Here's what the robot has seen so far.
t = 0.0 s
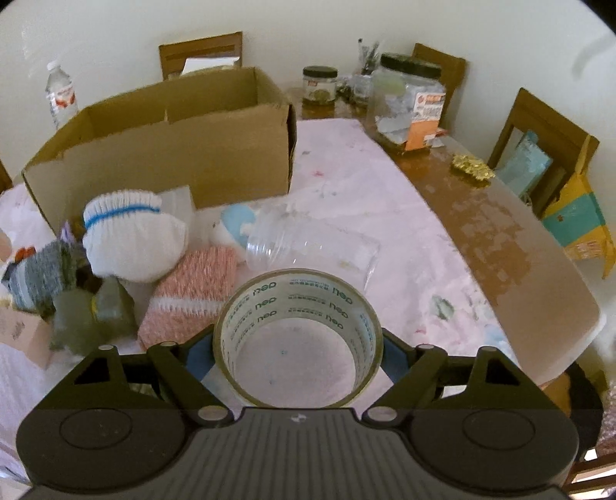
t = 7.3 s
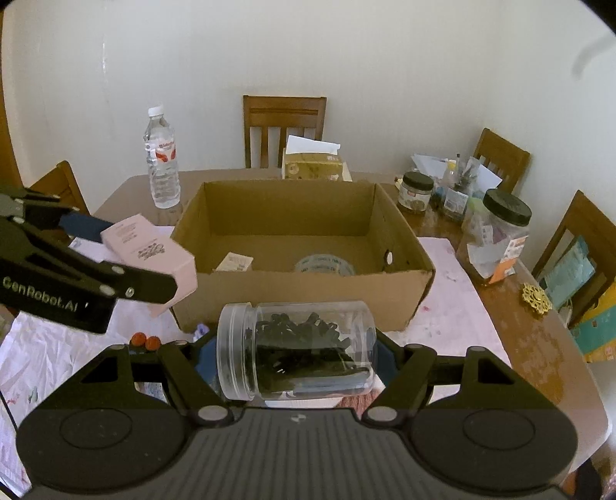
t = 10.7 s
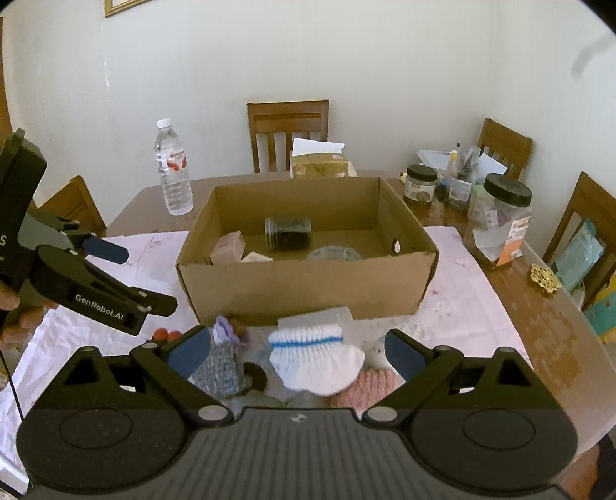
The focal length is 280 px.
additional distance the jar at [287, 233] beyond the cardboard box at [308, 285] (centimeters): 13.8
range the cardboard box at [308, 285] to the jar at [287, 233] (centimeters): 15.7
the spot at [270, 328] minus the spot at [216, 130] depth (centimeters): -90.6
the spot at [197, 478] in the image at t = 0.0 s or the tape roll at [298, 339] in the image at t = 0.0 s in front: spot at [197, 478] in the image at t = 0.0 s
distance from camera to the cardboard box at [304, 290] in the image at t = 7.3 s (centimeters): 27.5
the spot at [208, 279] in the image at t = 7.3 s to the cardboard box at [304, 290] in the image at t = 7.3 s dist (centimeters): 9.3
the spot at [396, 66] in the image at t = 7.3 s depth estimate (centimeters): 102.9
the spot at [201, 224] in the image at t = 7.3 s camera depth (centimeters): 41.7
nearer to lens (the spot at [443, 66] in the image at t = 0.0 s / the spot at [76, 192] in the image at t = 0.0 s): spot at [76, 192] in the image at t = 0.0 s
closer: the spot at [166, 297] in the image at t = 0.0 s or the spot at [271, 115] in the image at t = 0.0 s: spot at [166, 297] in the image at t = 0.0 s
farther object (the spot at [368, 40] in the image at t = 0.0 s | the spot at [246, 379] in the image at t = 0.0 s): spot at [368, 40] in the image at t = 0.0 s
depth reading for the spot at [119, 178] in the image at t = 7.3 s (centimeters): 134.2
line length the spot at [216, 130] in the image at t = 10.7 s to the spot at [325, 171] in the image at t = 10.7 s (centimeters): 89.7
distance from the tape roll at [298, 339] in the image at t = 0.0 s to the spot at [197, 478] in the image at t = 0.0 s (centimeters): 15.3
